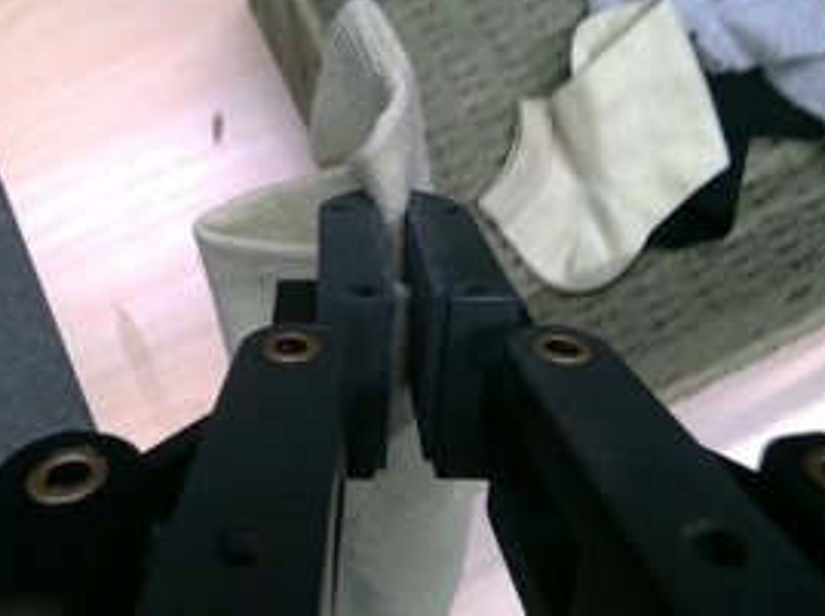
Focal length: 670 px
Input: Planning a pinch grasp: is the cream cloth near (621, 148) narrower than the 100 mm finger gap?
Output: yep
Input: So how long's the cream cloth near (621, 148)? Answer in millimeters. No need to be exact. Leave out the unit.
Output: 118
